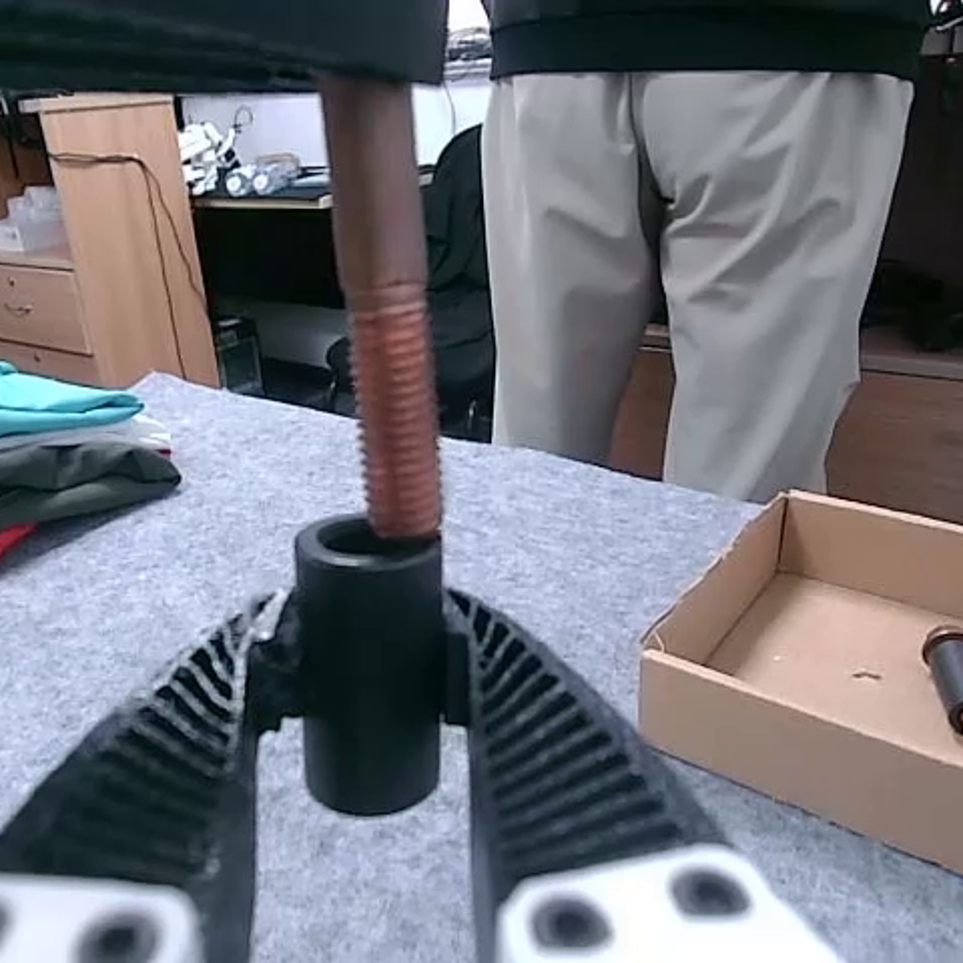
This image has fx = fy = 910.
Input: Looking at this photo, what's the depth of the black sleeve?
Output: Approximately 4.5 in.
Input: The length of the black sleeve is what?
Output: Approximately 1.6 in.
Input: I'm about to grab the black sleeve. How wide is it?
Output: Approximately 0.8 in.
